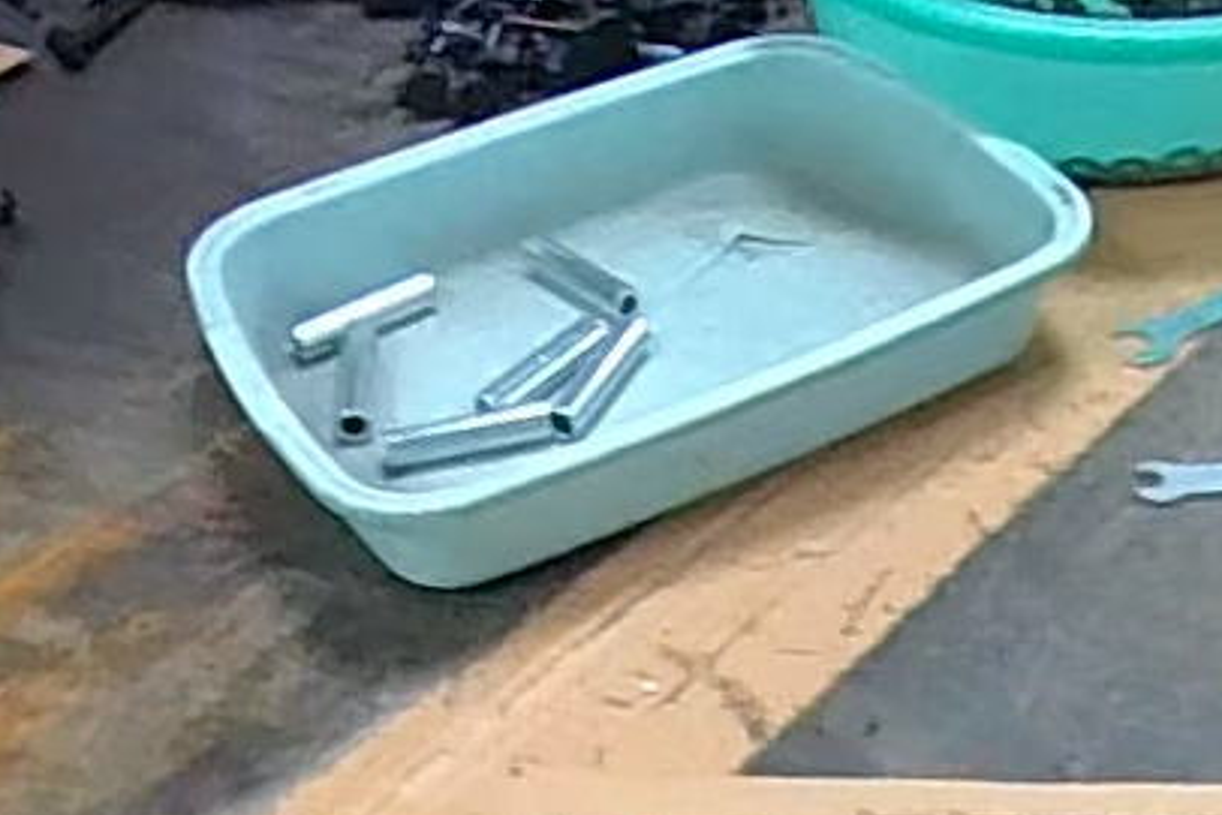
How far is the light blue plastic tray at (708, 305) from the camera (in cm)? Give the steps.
Edge pixels: (262, 442), (1050, 162)
Physical size ≈ 33.9 cm
Size in the image = √((1050 − 262)² + (442 − 162)²) = 836 px
Focal length ≈ 1720 px
Distance from the camera = focal length × physical size ÷ size in the image = 1720 × 33.9 ÷ 836 = 69.7 cm
